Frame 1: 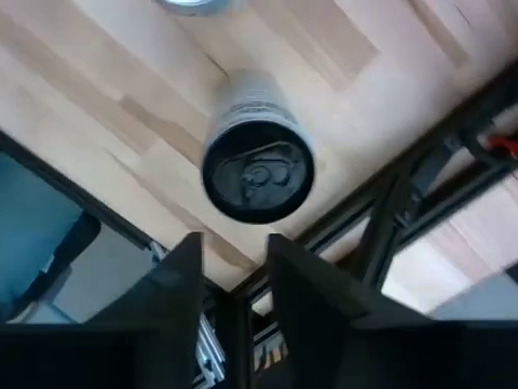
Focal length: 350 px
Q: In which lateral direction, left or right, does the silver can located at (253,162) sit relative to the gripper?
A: It's right for the silver can located at (253,162).
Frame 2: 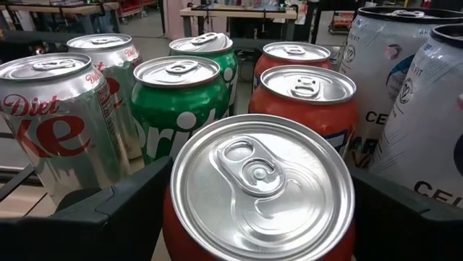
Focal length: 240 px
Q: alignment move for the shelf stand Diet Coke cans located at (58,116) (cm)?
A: Approximately 11.7 cm left and 1.2 cm up.
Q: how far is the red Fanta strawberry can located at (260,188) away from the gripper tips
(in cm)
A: Around 3.4 cm to the red Fanta strawberry can located at (260,188).
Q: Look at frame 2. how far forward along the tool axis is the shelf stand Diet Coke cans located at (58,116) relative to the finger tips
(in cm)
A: Something like 4.2 cm.
